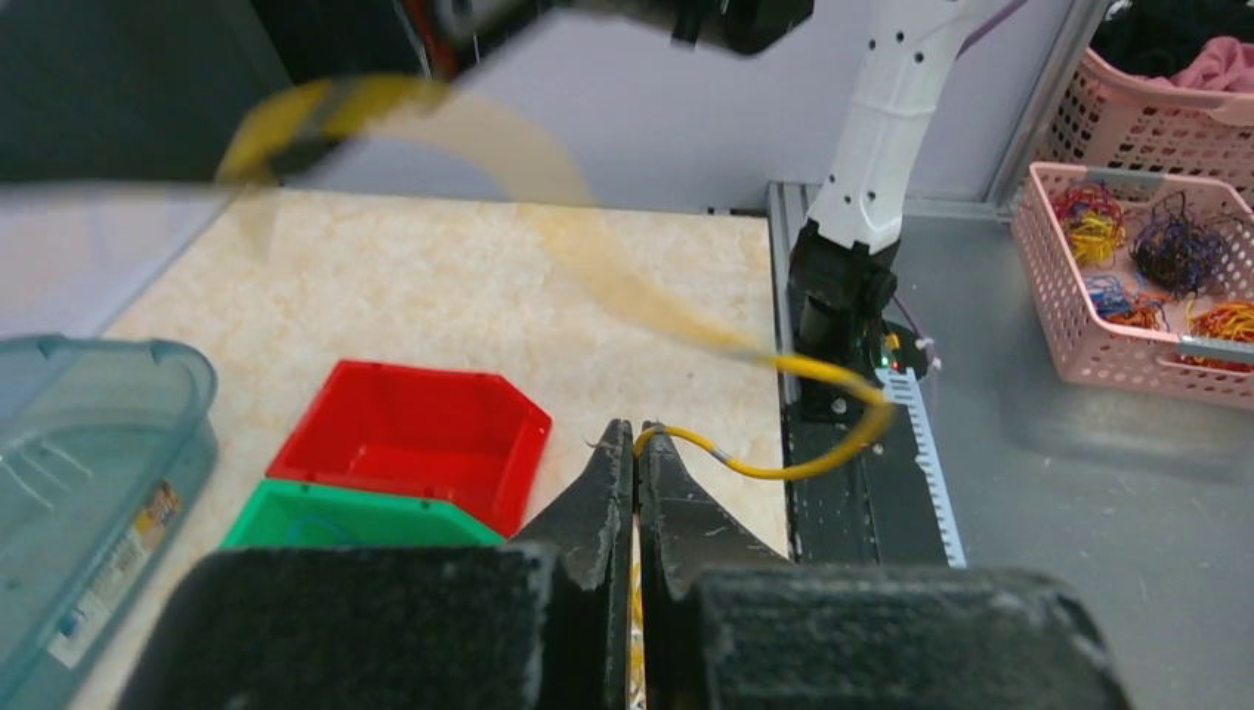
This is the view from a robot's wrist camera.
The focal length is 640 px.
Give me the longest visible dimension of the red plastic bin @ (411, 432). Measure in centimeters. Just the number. 18.2
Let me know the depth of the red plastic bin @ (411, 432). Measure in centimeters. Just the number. 56.4
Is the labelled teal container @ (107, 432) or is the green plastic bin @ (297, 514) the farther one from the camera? labelled teal container
